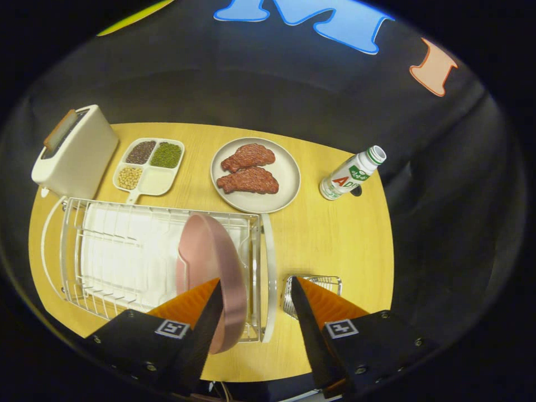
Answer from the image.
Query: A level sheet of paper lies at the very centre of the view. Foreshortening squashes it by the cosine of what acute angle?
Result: 28°
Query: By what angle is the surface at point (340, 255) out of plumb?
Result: 90°
